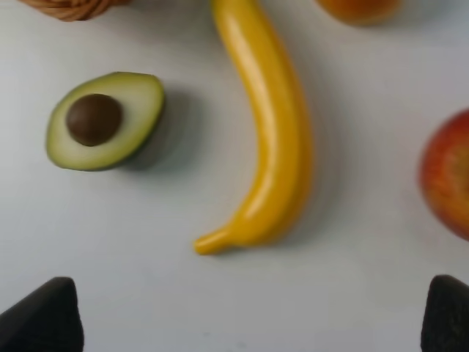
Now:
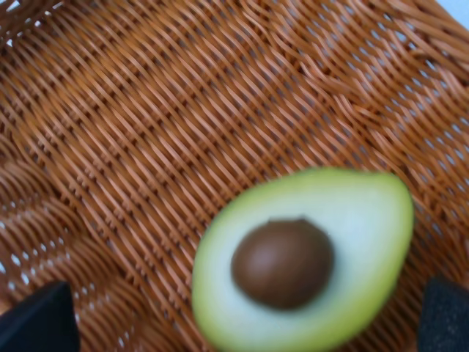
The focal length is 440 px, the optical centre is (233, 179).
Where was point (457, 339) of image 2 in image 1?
on the gripper
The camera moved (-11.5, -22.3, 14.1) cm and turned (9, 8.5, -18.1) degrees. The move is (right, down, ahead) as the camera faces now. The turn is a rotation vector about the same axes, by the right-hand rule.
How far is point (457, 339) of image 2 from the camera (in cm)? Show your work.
In image 1: it moves with the camera, so can't triangulate
Depth by eye ≈ 10.0 cm
